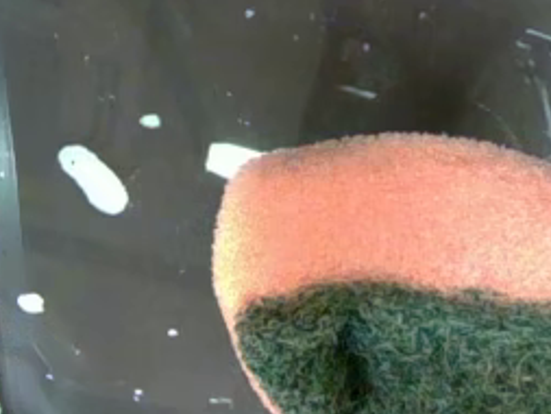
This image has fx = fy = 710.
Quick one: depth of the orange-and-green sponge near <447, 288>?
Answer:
approximately 2.5 inches
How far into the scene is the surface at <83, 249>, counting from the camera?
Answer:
approximately 6.7 inches
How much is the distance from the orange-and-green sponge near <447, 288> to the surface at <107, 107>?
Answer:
approximately 3.9 inches
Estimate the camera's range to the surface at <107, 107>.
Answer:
approximately 5.8 inches
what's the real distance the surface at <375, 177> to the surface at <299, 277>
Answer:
approximately 0.5 inches
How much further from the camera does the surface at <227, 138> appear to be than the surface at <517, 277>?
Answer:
approximately 3.2 inches
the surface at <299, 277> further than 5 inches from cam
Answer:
no
